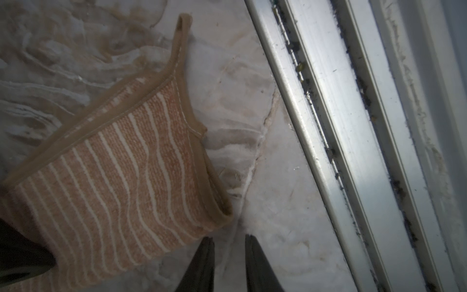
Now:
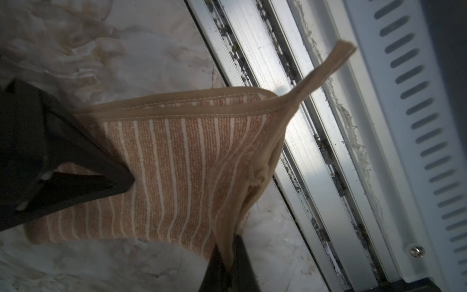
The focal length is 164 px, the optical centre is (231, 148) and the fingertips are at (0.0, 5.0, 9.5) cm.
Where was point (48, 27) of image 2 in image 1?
[88, 30]
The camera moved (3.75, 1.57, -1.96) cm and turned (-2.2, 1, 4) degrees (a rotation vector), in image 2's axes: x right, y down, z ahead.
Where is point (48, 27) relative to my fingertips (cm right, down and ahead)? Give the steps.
Match in image 1: (88, 30)
Lens distortion: small
Corrected for the turn = (88, 30) rotated by (2.2, -1, -4) degrees = (70, 29)
Parallax in x = 70 - 48 = 22 px
Pixels from centre = 70 - 231 = -161 px
Depth = (focal length × move right - pixels from centre × move ahead) / parallax = (164 × 3.75 - (-161) × (-1.96)) / 22 = (615 - 315.56) / 22 = 299.44 / 22 = 13.6 cm
Right of the camera ≈ -15.3 cm
Down from the camera ≈ -9.5 cm
From the fingertips = (right, down, depth) - fingertips = (-15.3, -9.5, 13.6) - (0.0, 5.0, 9.5) = (-15.3, -14.5, 4.1) cm
Between the fingers? no
